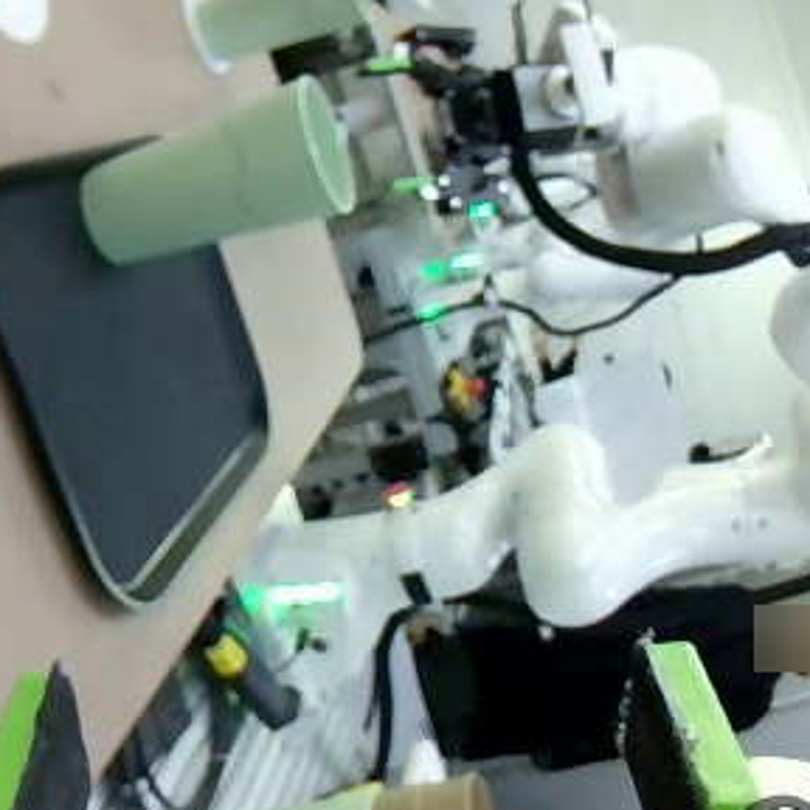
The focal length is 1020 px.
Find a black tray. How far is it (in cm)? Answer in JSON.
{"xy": [127, 361], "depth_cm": 65.0}
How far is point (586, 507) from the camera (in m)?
0.996
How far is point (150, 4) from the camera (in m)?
0.853
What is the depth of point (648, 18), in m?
4.497
